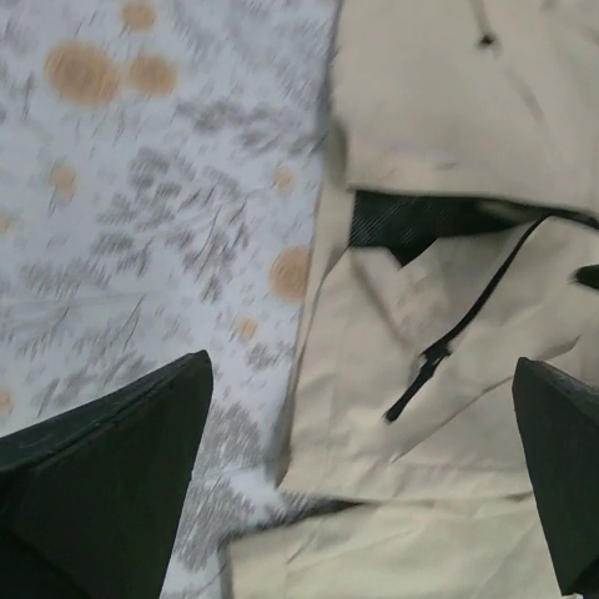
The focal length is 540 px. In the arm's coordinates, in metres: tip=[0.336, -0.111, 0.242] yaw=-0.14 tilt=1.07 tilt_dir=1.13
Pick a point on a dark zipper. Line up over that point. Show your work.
Dark zipper: at (438, 350)
Spot straight below the gripper: (199, 371)
Error right in the picture ≈ 0.167 m
Error up in the picture ≈ 0.017 m
Picture right, in the arm's axes = (cos(yaw), sin(yaw)) = (cos(-0.14), sin(-0.14)) = (0.990, -0.140)
Picture up, in the arm's axes = (-sin(yaw), cos(yaw)) = (0.140, 0.990)
Move = error right · picture right + error up · picture up = 0.167 · (0.990, -0.140) + 0.017 · (0.140, 0.990) = (0.168, -0.007) m
Goal = tip + move = (0.336, -0.111) + (0.168, -0.007) = (0.504, -0.118) m
Distance to move = √(0.168² + (-0.007)²) = 0.168 m
Already lined up (within 0.02 m)? 0.168 ≥ 0.02, so no
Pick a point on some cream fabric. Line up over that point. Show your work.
Cream fabric: at (394, 549)
Spot straight below the gripper: (199, 371)
Error right in the picture ≈ 0.139 m
Error up in the picture ≈ -0.126 m
Picture right, in the arm's axes = (cos(yaw), sin(yaw)) = (cos(-0.14), sin(-0.14)) = (0.990, -0.140)
Picture up, in the arm's axes = (-sin(yaw), cos(yaw)) = (0.140, 0.990)
Move = error right · picture right + error up · picture up = 0.139 · (0.990, -0.140) + (-0.126) · (0.140, 0.990) = (0.120, -0.144) m
Goal = tip + move = (0.336, -0.111) + (0.120, -0.144) = (0.456, -0.255) m
Distance to move = √(0.120² + (-0.144)²) = 0.187 m
Already lined up (within 0.02 m)? 0.187 ≥ 0.02, so no
